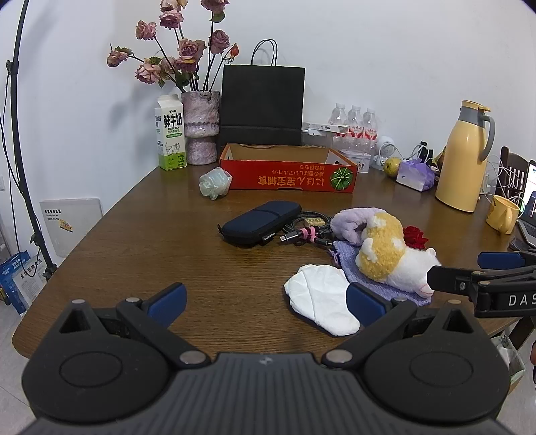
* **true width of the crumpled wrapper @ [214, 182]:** 7.2 centimeters.
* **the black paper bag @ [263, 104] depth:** 69.8 centimeters.
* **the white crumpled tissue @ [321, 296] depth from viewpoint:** 26.1 centimeters.
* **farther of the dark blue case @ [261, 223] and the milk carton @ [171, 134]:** The milk carton.
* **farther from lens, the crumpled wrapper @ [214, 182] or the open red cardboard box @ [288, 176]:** The open red cardboard box.
